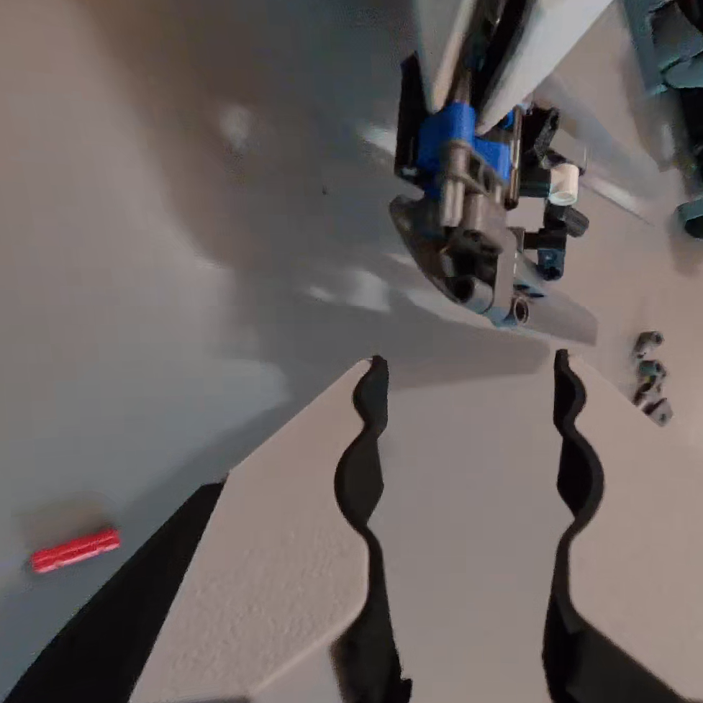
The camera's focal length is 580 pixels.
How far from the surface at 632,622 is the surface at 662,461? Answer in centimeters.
Somewhere around 3.4 cm.

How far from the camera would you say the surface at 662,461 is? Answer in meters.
Approximately 0.086 m.

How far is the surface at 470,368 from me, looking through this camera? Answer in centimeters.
It's 19.7 cm away.

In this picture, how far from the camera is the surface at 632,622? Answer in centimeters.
Approximately 6.1 cm.

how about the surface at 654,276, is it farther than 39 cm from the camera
No.

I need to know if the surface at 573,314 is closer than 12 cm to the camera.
No.

